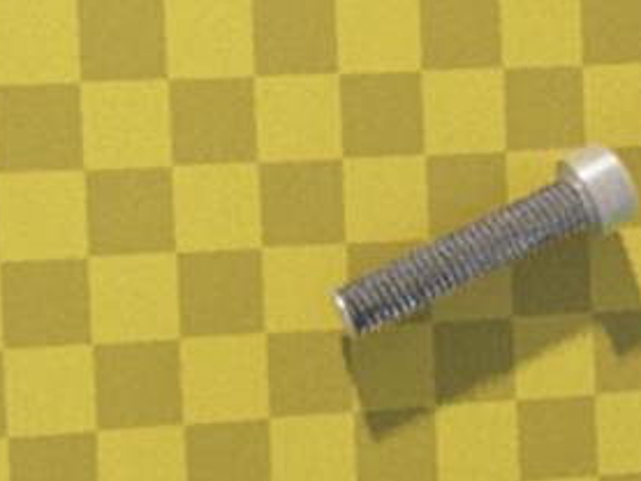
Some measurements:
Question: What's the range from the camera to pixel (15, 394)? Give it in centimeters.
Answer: about 17.8 centimetres

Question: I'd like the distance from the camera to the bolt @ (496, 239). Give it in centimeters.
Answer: about 17.8 centimetres

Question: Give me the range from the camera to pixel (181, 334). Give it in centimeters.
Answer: about 18.2 centimetres

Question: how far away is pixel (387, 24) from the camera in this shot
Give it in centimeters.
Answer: about 18.4 centimetres

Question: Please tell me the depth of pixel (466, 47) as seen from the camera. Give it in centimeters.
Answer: about 18.6 centimetres

